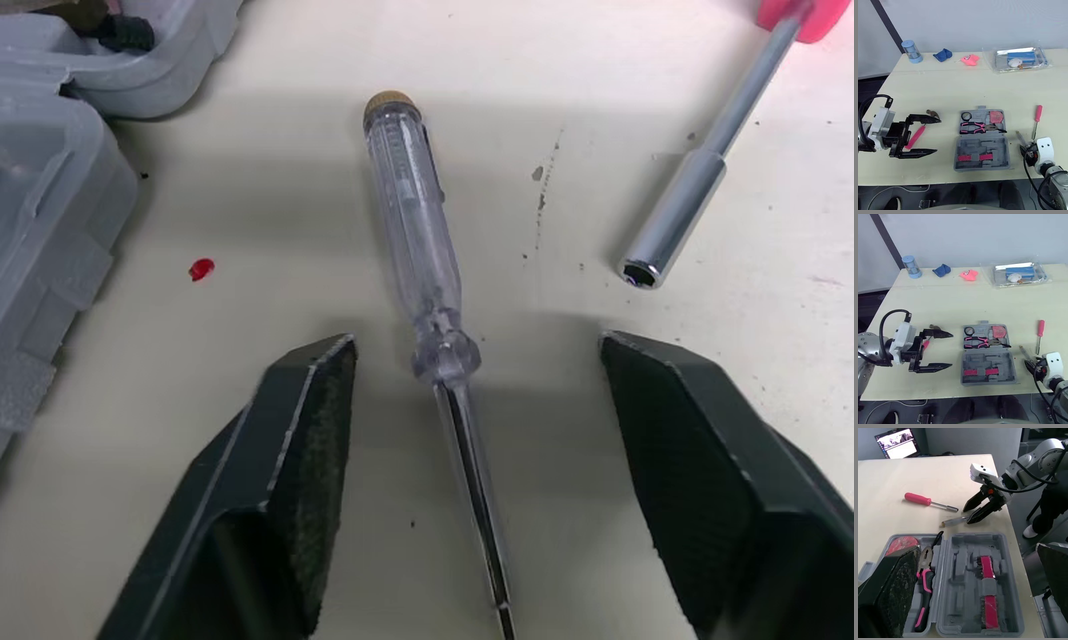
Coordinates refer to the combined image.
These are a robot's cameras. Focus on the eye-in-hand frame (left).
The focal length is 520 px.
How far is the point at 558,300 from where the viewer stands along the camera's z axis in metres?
0.109

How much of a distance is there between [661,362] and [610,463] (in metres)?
0.025

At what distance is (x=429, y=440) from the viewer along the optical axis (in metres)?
0.097

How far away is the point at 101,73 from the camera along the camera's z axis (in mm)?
116

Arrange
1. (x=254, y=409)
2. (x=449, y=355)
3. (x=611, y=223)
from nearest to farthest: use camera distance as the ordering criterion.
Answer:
(x=254, y=409)
(x=449, y=355)
(x=611, y=223)

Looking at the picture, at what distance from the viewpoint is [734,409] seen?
0.216ft

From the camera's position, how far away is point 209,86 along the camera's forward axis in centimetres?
13.8

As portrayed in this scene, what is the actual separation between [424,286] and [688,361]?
48mm

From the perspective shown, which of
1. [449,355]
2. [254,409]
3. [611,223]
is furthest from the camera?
[611,223]

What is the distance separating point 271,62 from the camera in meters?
0.141

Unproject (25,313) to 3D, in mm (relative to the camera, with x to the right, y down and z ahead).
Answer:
(-73, -2, 93)

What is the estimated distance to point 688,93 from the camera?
0.418 feet

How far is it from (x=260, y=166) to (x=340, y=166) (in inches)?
0.78

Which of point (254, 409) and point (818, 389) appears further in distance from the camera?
point (818, 389)

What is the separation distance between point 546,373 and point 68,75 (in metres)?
0.125

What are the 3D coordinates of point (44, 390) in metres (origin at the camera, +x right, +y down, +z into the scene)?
(-0.074, 0.013, 0.099)

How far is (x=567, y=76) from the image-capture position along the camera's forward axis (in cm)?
13.3

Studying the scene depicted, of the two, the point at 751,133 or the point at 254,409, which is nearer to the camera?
the point at 254,409

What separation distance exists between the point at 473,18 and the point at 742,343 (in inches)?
4.30

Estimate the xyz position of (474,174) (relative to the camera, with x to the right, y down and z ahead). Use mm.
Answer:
(11, -35, 122)

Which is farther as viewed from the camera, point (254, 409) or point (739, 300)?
point (739, 300)

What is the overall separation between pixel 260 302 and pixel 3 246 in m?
0.059

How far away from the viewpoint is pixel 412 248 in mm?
105
